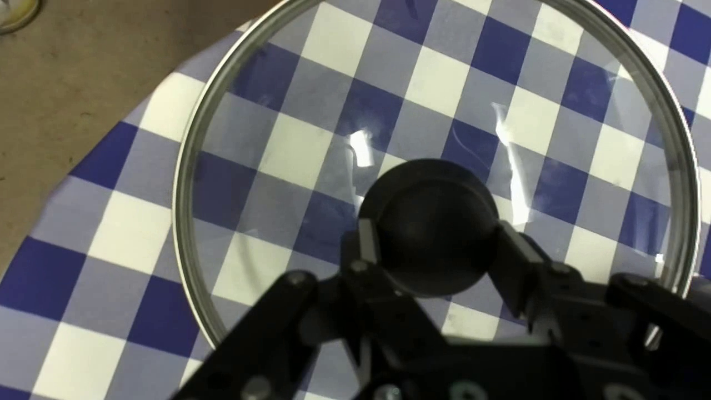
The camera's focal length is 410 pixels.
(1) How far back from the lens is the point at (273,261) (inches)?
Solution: Looks like 11.4 inches.
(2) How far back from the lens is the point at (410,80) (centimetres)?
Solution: 31.2 centimetres or so.
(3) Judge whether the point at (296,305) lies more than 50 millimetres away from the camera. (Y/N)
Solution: Y
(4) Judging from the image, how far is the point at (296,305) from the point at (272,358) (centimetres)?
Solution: They're about 1.8 centimetres apart.
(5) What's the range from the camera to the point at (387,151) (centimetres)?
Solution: Depth: 30.7 centimetres.
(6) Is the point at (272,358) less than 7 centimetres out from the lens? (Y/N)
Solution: N
